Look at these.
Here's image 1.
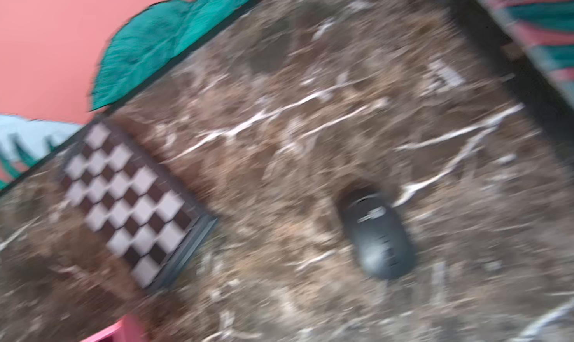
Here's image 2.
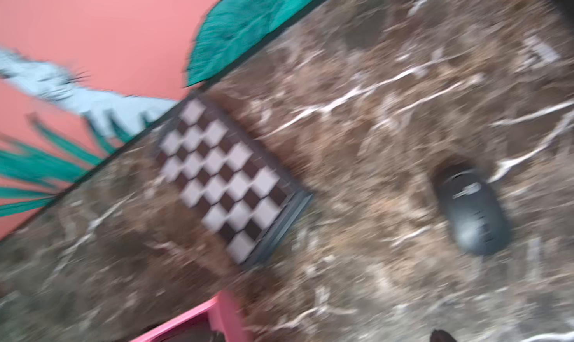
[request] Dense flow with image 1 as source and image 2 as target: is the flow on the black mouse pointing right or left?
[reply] Right
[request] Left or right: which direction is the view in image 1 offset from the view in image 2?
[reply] Right
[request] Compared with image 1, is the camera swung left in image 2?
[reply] Yes
